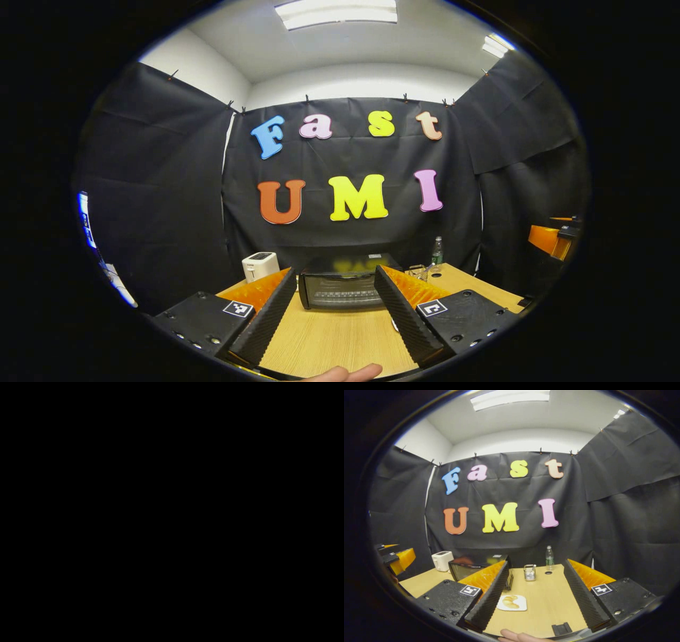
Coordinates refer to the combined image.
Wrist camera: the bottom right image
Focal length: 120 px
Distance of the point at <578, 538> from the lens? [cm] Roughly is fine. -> 89 cm
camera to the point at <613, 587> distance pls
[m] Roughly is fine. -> 0.04 m
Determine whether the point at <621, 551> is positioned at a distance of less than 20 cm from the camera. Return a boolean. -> False
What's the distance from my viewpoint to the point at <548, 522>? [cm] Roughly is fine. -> 98 cm
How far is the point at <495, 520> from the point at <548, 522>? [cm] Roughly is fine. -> 49 cm
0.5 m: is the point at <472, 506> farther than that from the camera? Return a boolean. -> True
